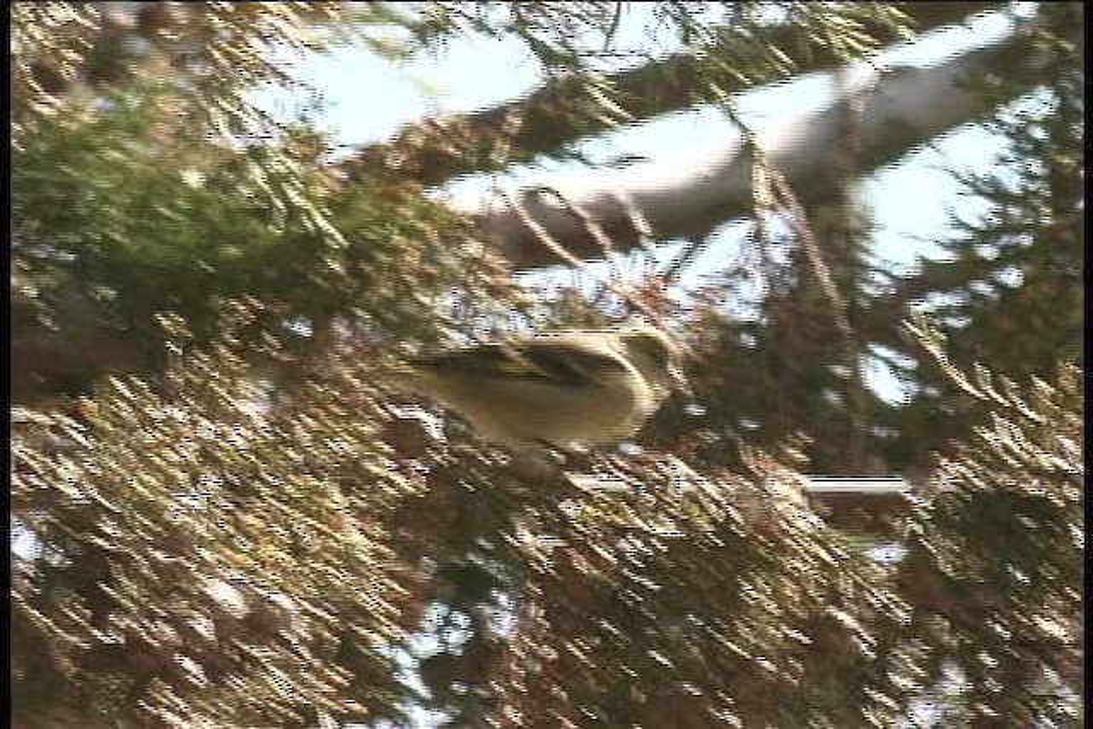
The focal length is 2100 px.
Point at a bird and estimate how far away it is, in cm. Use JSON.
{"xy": [554, 383], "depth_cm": 83.6}
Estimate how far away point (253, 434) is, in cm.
86.4
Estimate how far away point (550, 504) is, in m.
0.863
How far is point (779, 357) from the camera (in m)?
0.896
